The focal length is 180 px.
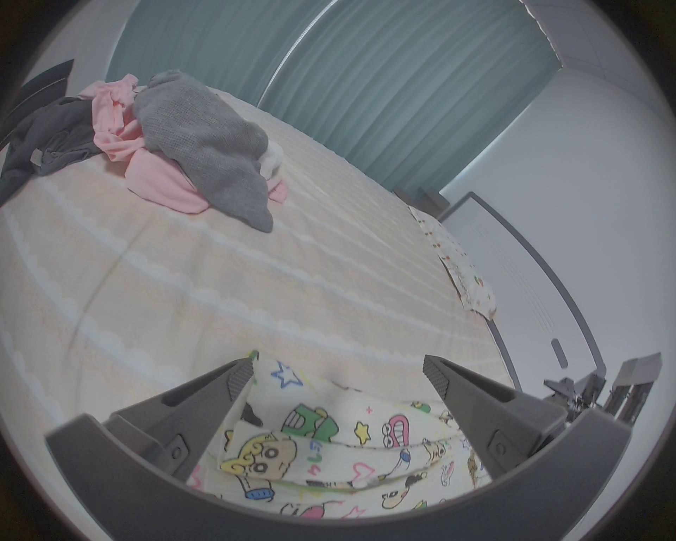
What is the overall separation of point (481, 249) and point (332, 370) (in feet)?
4.188

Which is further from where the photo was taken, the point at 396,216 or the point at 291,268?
the point at 396,216

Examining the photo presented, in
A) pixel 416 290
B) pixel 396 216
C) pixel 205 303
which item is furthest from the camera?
pixel 396 216

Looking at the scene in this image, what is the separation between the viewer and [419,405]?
0.640 ft

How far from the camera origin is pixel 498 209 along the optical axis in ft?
3.186

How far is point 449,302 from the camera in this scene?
1.791ft

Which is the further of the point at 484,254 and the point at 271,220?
the point at 484,254

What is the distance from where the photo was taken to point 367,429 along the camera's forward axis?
14.3 centimetres

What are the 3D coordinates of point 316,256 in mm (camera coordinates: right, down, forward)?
(-31, -22, 279)

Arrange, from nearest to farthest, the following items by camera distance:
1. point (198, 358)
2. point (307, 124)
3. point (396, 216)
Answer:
point (198, 358) → point (396, 216) → point (307, 124)

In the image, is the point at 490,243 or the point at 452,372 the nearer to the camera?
the point at 452,372

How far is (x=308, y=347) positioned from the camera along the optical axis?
18.1 cm

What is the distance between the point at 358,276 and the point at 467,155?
179.5 centimetres

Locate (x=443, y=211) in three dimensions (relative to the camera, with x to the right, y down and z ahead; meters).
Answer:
(0.892, -0.497, 1.349)

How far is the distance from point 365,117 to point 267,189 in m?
1.275

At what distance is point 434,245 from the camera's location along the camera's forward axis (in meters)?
0.871

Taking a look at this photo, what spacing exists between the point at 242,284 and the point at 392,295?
0.267 metres

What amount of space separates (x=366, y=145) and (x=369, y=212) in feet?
3.226

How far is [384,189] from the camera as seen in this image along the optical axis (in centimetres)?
111.2

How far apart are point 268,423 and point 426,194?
183.2 centimetres

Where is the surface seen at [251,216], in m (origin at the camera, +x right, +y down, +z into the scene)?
(-0.114, -0.073, 0.227)

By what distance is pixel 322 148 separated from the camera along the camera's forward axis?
34.89 inches

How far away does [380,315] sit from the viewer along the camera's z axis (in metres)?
0.283
